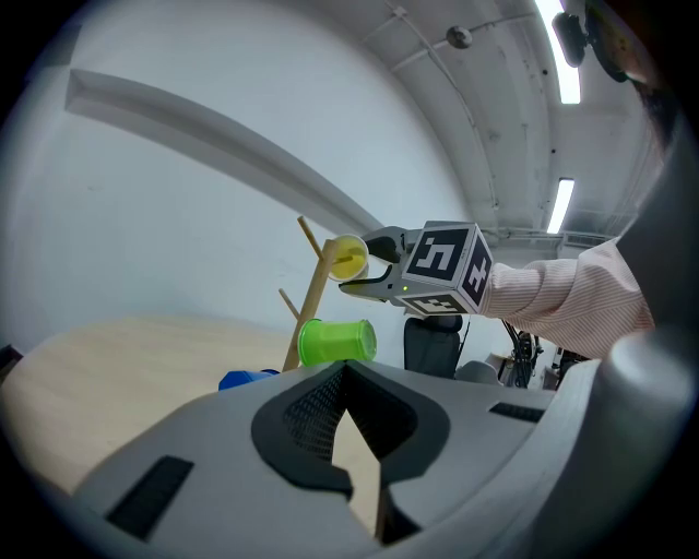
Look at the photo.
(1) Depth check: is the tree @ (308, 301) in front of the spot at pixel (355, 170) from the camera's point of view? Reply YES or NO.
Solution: YES.
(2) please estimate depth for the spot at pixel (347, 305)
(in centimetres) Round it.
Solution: 106 centimetres.
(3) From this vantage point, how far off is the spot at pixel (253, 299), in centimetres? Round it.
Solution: 70 centimetres.
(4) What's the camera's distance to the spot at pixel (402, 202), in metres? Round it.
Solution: 1.08 metres.
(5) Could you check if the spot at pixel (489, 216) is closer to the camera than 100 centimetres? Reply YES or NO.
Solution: NO.
